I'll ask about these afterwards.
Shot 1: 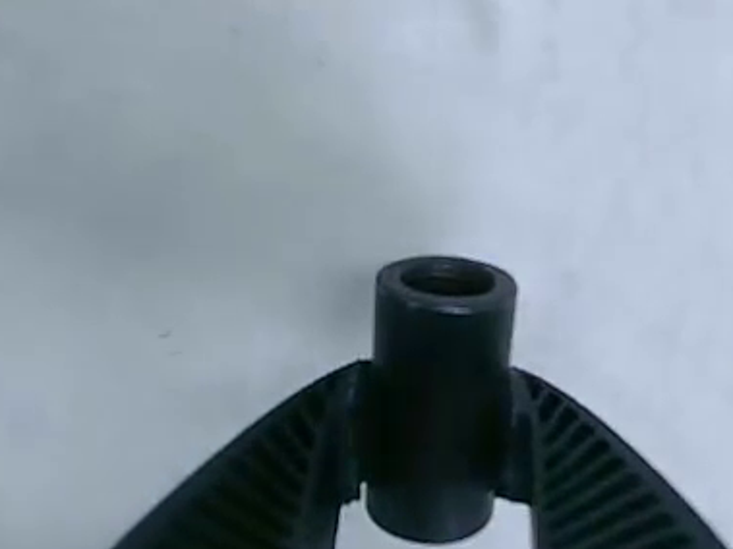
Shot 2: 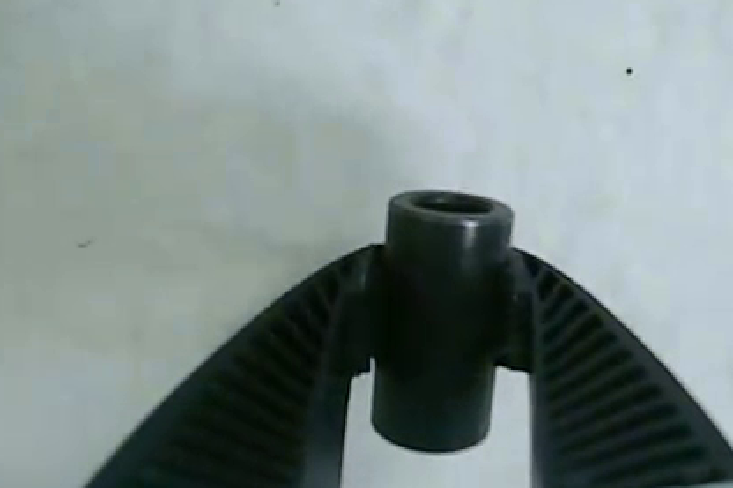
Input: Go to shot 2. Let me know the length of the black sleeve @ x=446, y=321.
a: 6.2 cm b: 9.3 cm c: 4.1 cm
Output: c
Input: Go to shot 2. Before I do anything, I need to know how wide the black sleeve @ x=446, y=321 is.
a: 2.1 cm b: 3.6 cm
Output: a
